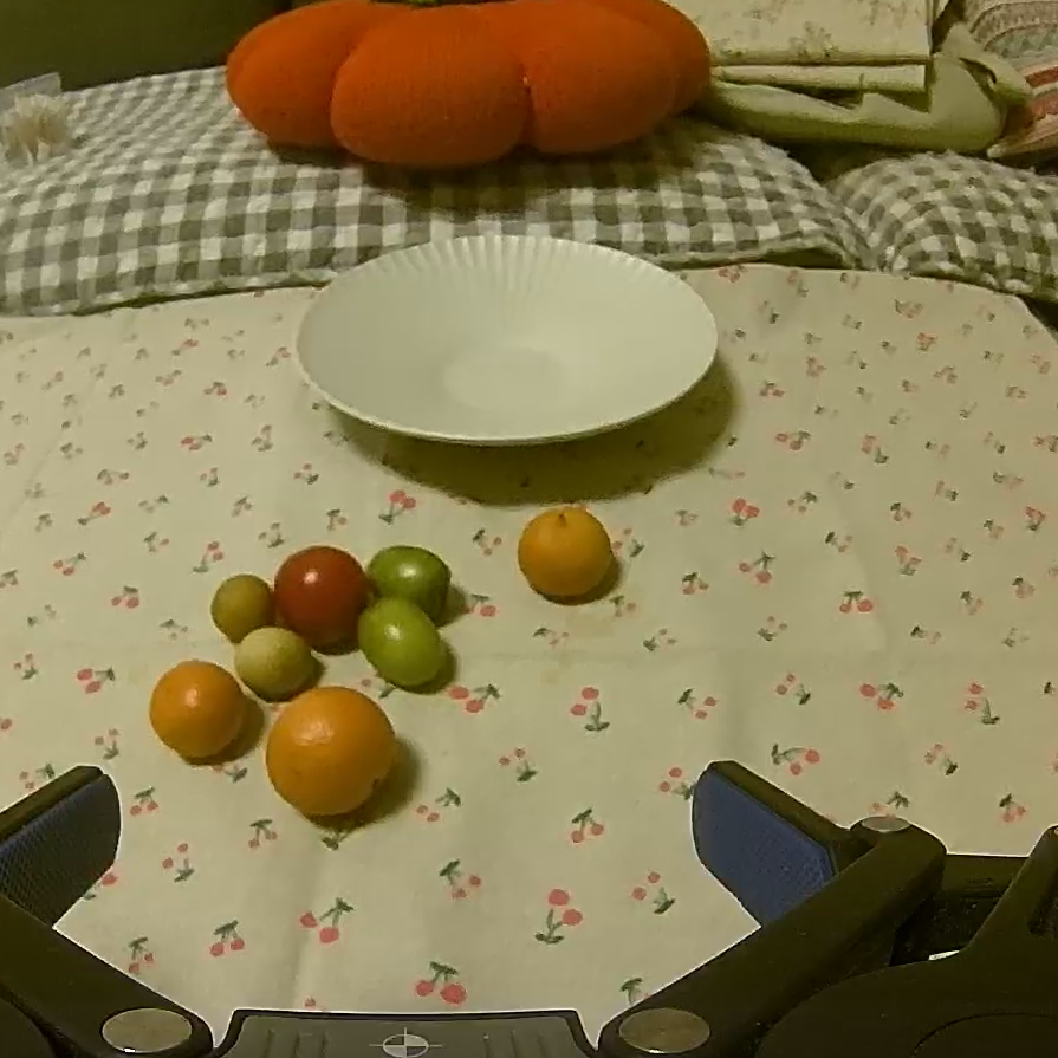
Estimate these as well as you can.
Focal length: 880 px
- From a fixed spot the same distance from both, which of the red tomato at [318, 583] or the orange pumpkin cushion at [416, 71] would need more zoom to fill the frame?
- The red tomato
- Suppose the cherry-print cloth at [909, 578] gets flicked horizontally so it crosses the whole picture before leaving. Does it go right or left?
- Left
